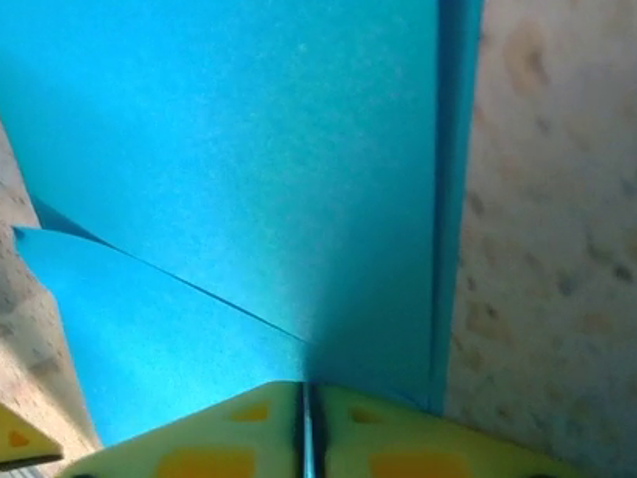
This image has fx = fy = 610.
**Question:** For alignment with the paper near (222, 86), what lateral step should the arm take? Round it.
**Answer:** Left by 1 cm

